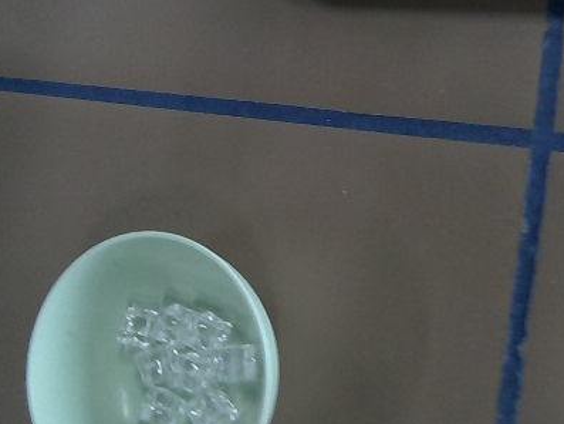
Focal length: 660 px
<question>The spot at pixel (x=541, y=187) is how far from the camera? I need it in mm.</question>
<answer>323 mm</answer>
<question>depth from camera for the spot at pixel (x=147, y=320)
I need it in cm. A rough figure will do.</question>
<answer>38 cm</answer>
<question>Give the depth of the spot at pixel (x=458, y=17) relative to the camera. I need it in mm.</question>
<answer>348 mm</answer>
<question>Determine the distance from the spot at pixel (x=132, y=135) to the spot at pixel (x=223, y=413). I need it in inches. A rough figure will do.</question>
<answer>7 in</answer>
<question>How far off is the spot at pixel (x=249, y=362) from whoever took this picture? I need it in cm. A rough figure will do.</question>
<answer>36 cm</answer>
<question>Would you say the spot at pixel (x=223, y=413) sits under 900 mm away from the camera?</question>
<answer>Yes</answer>
